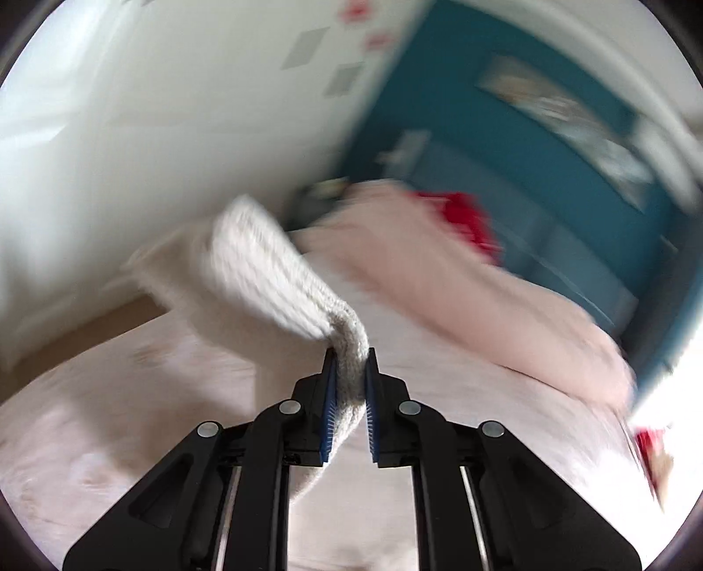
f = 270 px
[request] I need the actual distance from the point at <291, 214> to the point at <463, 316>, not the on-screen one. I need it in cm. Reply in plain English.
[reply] roughly 122.8 centimeters
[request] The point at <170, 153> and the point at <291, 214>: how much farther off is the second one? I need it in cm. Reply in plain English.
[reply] Roughly 92.5 centimeters farther from the camera.
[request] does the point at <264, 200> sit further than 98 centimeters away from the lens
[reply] Yes
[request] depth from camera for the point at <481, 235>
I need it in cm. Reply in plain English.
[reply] Approximately 105.7 centimeters.
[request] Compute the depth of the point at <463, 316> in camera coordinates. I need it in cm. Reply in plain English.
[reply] Its depth is about 67.5 centimeters.
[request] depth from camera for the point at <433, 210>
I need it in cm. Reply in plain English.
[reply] That's 103.1 centimeters.
